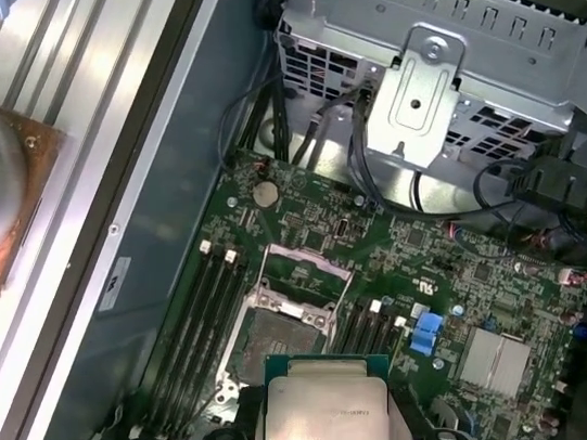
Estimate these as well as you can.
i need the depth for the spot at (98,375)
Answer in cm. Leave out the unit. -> 25.3
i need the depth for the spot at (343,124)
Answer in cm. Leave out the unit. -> 36.3
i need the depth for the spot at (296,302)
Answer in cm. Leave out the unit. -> 32.8
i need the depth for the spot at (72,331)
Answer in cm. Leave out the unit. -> 18.9
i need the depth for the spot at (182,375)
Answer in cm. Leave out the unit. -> 32.9
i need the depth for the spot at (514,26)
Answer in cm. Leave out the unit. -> 26.8
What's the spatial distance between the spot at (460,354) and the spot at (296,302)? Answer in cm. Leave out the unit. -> 13.3
